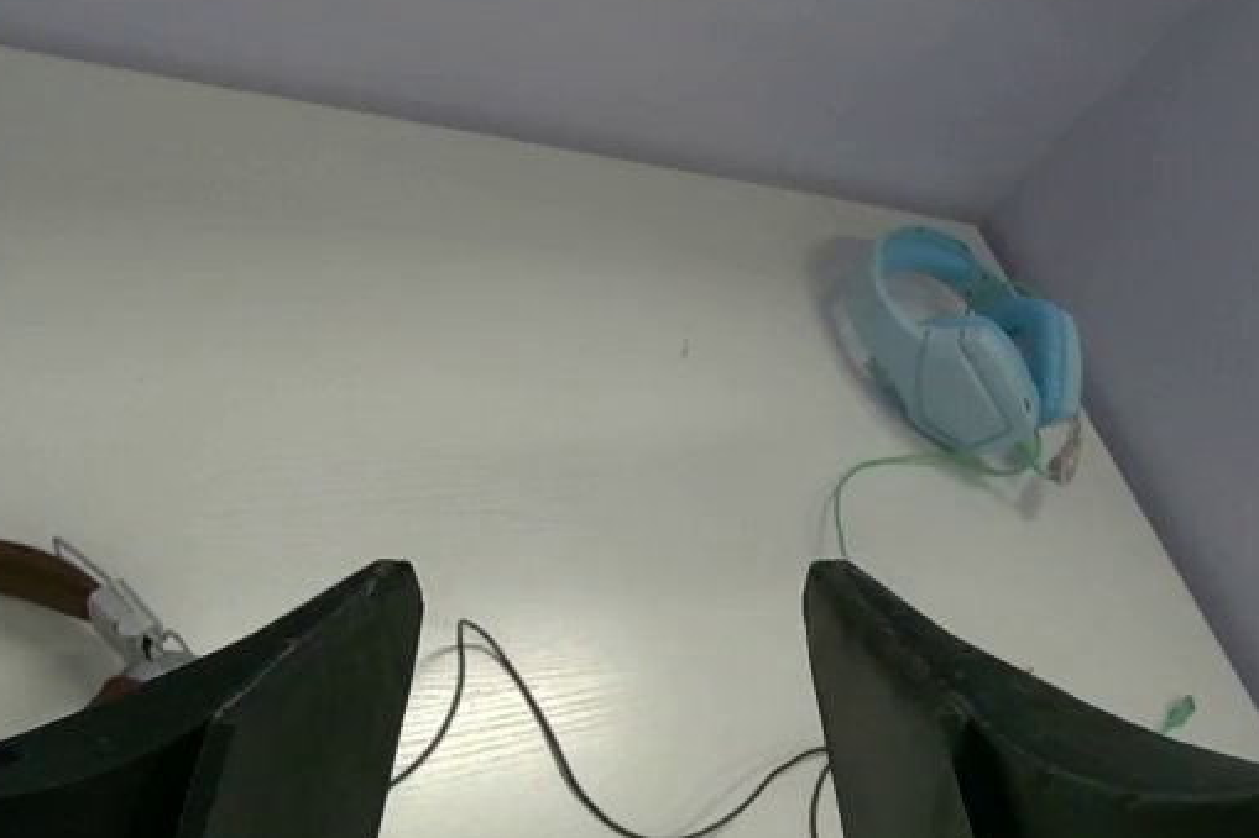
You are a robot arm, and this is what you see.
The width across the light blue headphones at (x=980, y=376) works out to 8.1 in.
